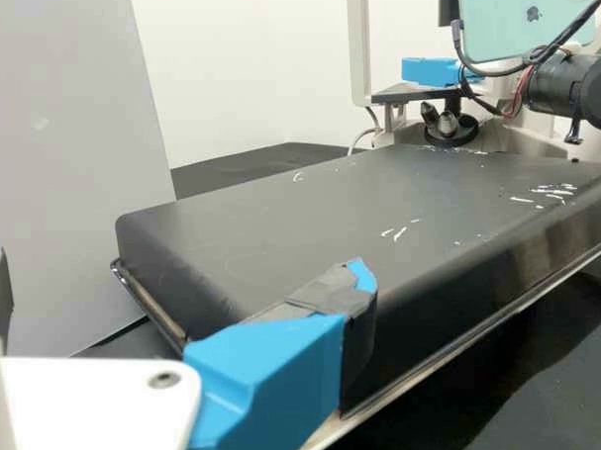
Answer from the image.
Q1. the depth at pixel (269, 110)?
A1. About 1.222 m.

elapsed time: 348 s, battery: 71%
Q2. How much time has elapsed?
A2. 348 s

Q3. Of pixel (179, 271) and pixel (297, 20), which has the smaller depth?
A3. Pixel (179, 271).

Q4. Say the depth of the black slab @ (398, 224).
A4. About 0.302 m.

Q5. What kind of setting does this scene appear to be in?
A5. It appears to be an indoor space with robotic equipment and plain, pale walls.

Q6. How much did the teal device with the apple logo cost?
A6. The photo can't tell us what that device cost.

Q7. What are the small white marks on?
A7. The small white marks are on the top of the big black block.

